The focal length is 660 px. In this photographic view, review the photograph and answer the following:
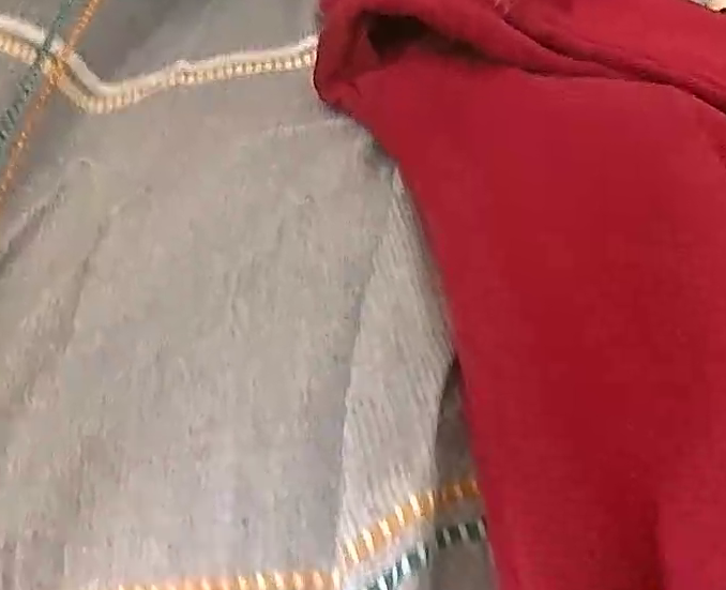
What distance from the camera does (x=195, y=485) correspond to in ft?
0.45

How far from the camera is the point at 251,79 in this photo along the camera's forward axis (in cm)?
23.4

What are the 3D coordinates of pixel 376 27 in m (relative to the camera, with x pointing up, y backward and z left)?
(0.090, -0.209, 0.000)

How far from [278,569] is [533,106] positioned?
0.14m

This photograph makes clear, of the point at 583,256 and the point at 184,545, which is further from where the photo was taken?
the point at 583,256

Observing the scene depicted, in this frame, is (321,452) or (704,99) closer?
(321,452)

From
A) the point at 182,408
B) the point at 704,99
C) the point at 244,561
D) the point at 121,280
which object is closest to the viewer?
the point at 244,561

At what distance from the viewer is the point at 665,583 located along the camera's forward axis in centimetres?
10.5

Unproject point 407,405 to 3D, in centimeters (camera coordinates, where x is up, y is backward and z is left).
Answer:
(-2.4, -14.0, -0.9)

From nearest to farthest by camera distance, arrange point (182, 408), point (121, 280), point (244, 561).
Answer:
point (244, 561), point (182, 408), point (121, 280)

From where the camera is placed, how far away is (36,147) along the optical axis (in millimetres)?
198

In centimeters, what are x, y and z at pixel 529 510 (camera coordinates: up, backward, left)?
(-4.1, -11.8, -3.1)

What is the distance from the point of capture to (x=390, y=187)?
0.616 ft

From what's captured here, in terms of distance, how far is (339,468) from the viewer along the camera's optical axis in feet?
0.45

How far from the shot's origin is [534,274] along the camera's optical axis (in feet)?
0.50

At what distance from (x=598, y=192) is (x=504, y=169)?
25 millimetres

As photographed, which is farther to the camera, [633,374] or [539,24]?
[539,24]

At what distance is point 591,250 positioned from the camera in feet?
0.50

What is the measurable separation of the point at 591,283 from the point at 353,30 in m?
0.12

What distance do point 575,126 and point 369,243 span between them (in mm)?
67

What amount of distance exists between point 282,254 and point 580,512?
3.95 inches

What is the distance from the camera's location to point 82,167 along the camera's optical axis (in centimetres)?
20.1

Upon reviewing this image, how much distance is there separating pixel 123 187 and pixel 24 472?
0.09 m
